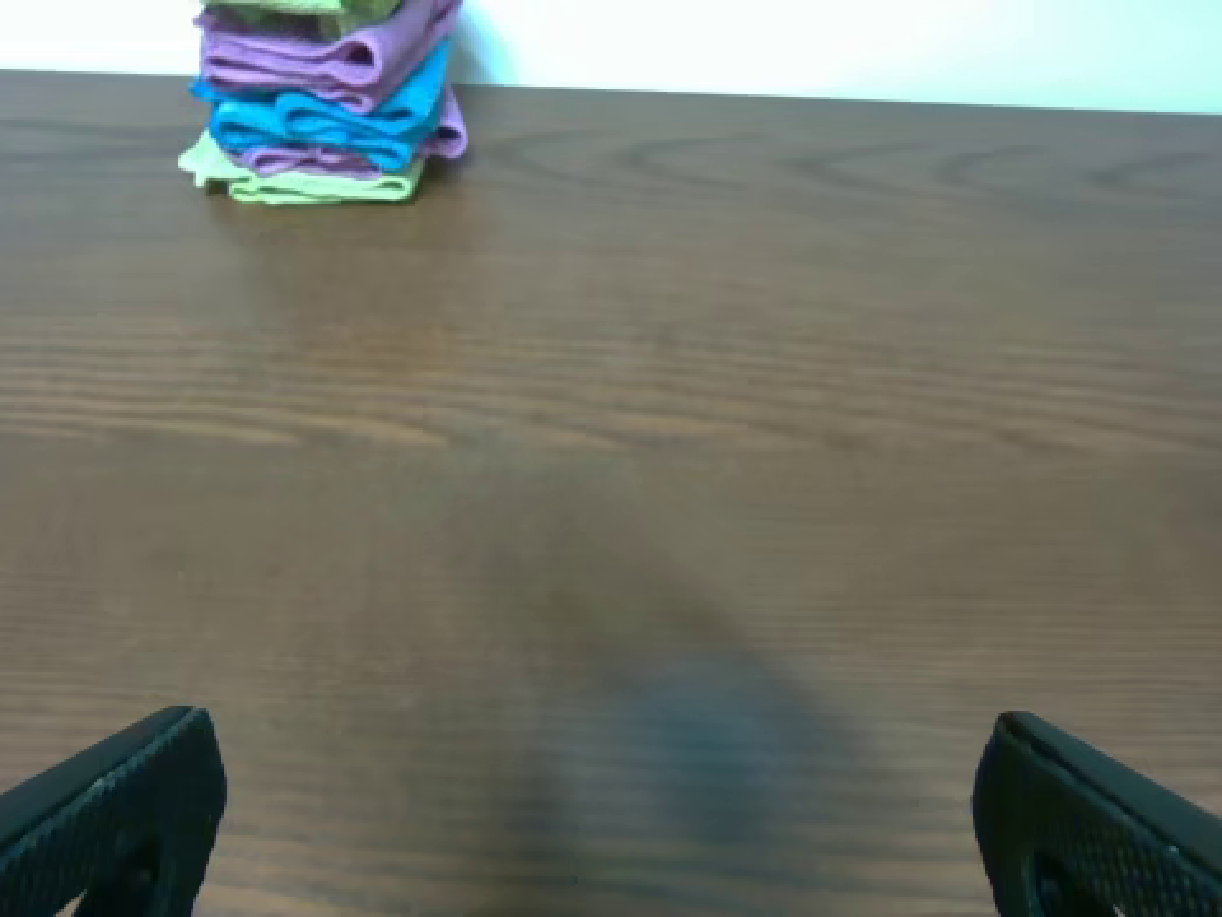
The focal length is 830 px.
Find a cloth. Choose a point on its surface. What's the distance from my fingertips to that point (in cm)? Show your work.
Where the fingertips would meet: pixel (583, 752), depth ~ 9.5 cm
Cloth: pixel (266, 52), depth ~ 39.8 cm
Forward = object depth - fingertip depth = 39.8 - 9.5 = 30.3 cm
Right of the fingertips ~ -15.7 cm
Down from the fingertips ~ -23.1 cm
Total distance = sqrt(forward**2 + right**2 + down**2) = sqrt(30.3**2 + (-15.7)**2 + (-23.1)**2) = 41.2 cm
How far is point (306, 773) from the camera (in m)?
0.251
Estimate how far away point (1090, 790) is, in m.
0.074
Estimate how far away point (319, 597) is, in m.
0.293
